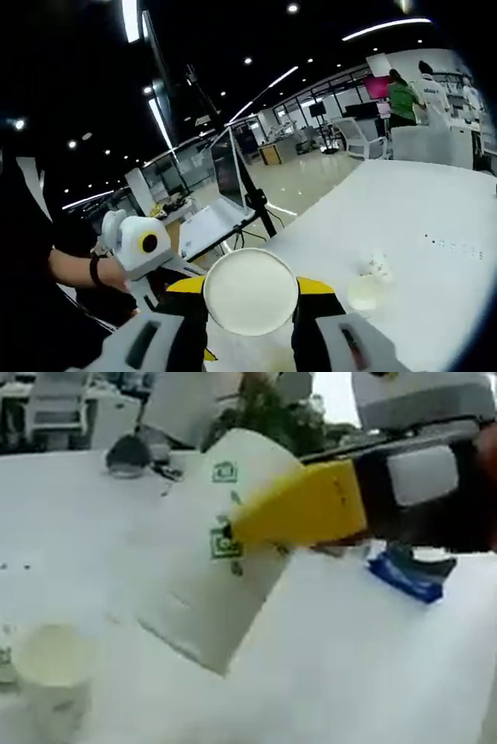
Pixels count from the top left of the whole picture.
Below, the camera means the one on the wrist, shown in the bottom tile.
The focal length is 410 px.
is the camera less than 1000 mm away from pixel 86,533 yes
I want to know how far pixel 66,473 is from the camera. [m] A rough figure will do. Its depth is about 0.93 m.
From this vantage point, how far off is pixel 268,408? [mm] About 823 mm.
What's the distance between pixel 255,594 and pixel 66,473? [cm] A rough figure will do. Best guess: 92 cm.
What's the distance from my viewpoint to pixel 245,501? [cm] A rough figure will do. 15 cm.
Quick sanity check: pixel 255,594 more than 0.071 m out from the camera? yes
